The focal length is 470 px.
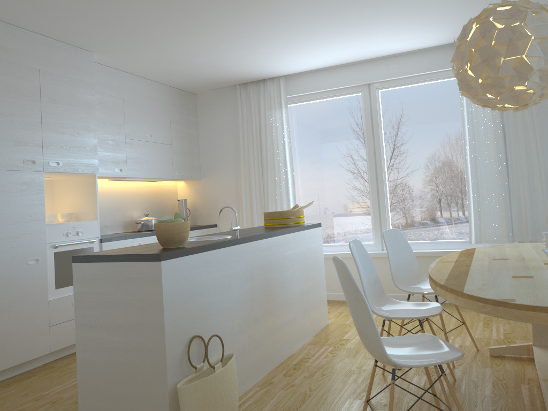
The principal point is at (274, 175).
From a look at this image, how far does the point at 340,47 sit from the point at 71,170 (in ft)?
9.34

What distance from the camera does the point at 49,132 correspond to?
13.0 ft

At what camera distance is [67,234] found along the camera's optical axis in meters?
4.05

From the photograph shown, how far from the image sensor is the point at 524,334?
373 cm

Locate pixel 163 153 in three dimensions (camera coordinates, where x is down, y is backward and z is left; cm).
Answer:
(-26, -563, 131)

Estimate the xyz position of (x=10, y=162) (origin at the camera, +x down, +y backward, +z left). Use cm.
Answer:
(-10, -361, 201)

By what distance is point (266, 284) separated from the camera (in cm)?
335

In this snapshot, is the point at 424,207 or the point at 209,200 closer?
the point at 424,207

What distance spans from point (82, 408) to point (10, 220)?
1682mm

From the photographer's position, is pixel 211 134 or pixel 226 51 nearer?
pixel 226 51

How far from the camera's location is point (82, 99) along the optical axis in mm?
4310

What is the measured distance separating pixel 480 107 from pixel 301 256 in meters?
2.46

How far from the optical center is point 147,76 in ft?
17.6

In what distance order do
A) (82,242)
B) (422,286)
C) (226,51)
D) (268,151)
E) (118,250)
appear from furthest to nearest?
1. (268,151)
2. (226,51)
3. (82,242)
4. (422,286)
5. (118,250)

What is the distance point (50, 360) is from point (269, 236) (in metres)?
2.13

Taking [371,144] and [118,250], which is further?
[371,144]

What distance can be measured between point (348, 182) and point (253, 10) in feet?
8.16

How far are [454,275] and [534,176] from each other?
278 centimetres

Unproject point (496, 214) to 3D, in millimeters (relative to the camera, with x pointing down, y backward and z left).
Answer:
(390, -4705, -2214)

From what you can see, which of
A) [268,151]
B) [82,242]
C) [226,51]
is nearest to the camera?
[82,242]

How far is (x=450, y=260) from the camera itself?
297 centimetres

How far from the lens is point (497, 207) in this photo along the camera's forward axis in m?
4.70

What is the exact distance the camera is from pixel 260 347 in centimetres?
319
